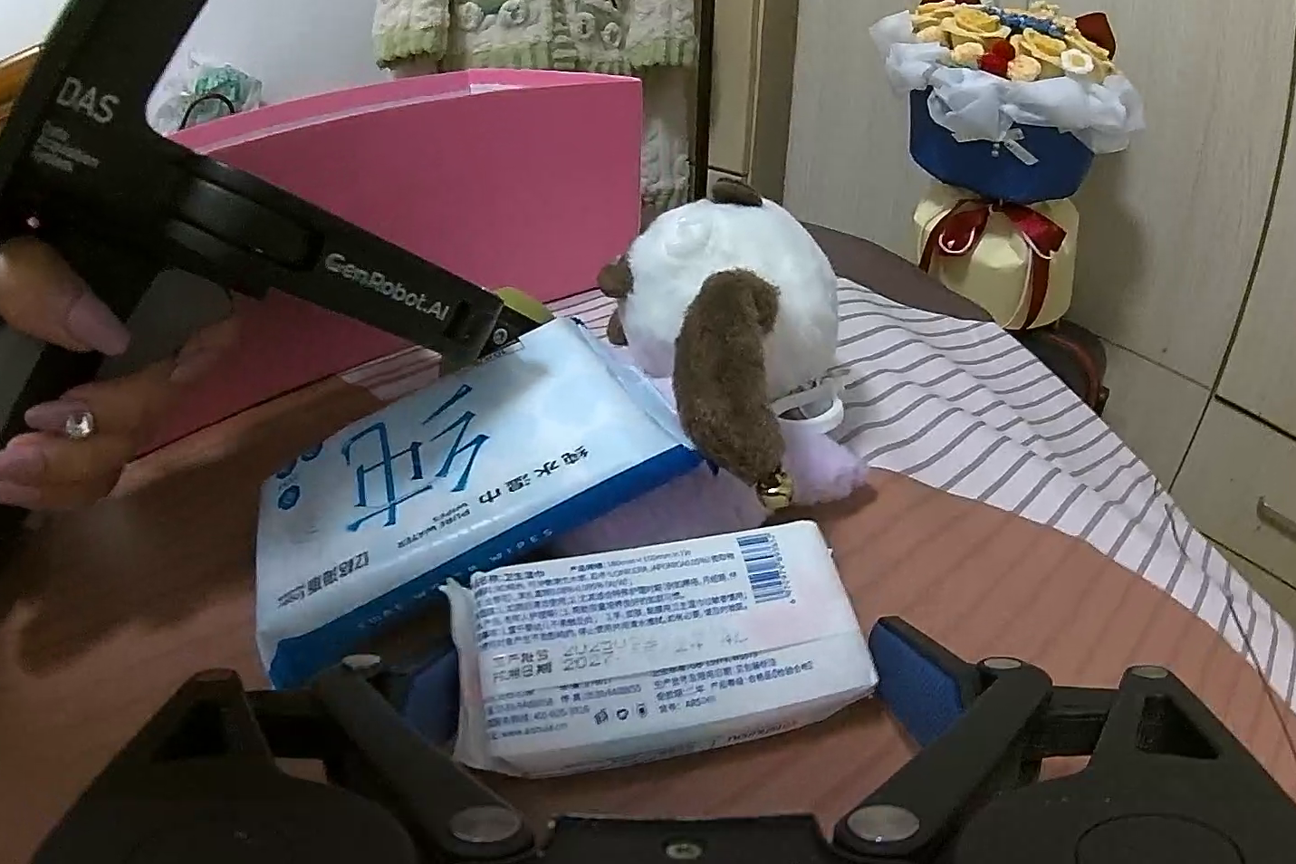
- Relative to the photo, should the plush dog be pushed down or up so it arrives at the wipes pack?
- Down.
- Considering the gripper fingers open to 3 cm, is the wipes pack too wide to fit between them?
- Yes.
